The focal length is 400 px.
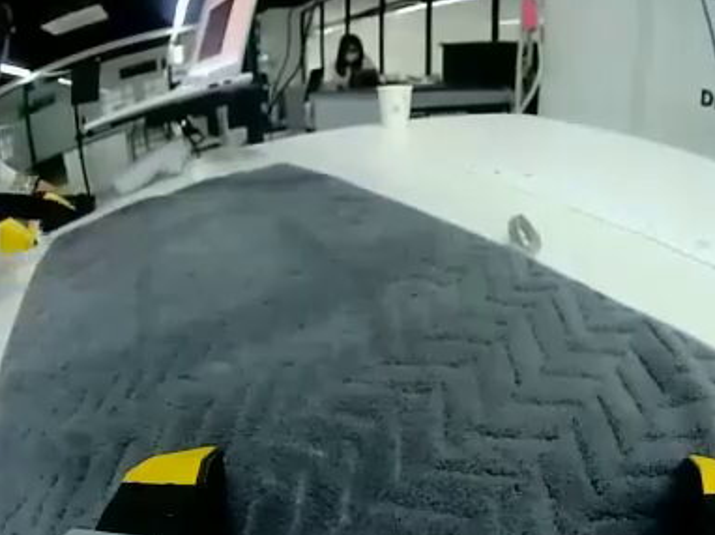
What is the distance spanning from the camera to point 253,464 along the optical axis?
11.6 cm

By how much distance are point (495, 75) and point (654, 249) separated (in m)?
3.264

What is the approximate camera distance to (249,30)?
521 millimetres

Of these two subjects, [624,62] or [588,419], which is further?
[624,62]

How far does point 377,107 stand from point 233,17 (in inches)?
75.07

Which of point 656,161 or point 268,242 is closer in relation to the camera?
point 268,242

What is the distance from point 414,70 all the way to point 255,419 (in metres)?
4.912

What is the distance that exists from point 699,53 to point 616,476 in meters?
2.648

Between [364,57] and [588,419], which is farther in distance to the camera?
[364,57]

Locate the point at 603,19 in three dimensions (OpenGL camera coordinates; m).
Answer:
(1.491, 1.666, -1.836)

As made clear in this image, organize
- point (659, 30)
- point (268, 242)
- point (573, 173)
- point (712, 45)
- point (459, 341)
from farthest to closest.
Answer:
point (659, 30) → point (712, 45) → point (573, 173) → point (268, 242) → point (459, 341)

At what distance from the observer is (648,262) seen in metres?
0.205

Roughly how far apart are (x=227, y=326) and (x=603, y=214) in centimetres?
29.6

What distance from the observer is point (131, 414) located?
0.455 feet

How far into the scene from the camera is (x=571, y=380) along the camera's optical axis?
5.13 inches

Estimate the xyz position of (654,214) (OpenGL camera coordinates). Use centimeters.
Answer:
(26.2, 5.2, -28.1)

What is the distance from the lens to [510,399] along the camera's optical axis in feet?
0.422

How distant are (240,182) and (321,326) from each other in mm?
320

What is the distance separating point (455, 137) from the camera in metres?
0.622

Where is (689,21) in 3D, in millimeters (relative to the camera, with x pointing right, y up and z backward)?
(1846, 1532, -1373)

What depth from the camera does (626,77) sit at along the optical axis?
188.8 centimetres

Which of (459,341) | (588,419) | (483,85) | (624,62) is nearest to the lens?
(588,419)

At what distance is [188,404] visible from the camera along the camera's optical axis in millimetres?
143
